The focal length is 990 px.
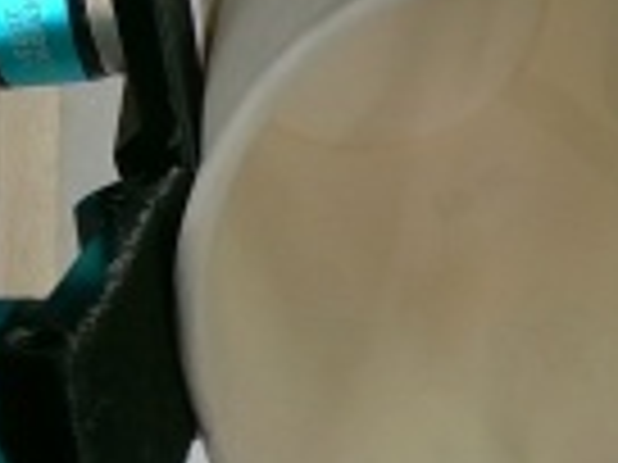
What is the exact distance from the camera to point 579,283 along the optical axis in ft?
0.383

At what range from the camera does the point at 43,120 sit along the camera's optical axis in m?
0.215

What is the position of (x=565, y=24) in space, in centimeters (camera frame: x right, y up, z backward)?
(3.4, 2.7, -12.8)

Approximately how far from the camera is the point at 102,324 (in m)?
0.074

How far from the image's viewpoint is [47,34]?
94mm

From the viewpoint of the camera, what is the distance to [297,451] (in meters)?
0.100

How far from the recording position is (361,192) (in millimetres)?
143

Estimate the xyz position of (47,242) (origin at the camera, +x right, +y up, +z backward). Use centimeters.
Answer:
(-5.3, -0.3, -21.1)

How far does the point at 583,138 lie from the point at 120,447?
0.245 feet

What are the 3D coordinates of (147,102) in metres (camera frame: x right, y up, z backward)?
(-0.015, 0.012, -0.097)

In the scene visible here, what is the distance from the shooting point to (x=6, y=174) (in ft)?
0.702

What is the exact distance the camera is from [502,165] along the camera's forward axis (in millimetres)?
138

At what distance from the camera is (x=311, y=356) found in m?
0.108
